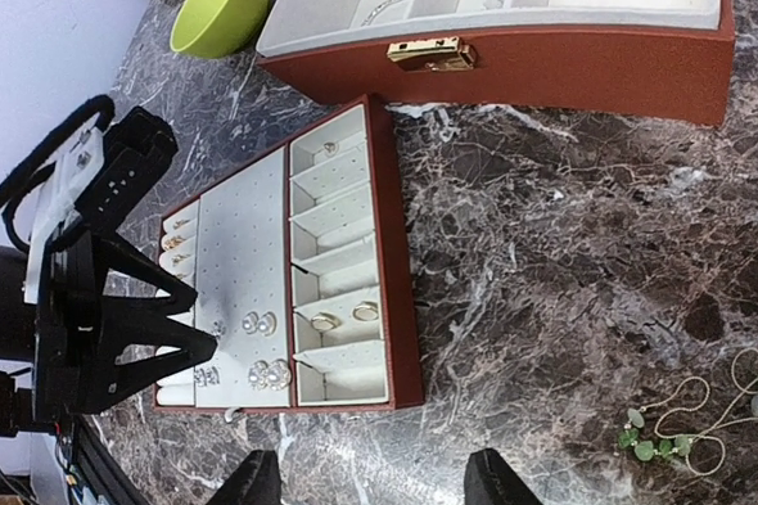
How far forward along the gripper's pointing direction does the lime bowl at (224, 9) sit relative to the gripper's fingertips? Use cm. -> The lime bowl at (224, 9): 29.7 centimeters.
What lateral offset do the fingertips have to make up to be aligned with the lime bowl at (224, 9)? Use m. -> 0.120 meters to the left or so.
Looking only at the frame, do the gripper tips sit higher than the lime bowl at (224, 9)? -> No.
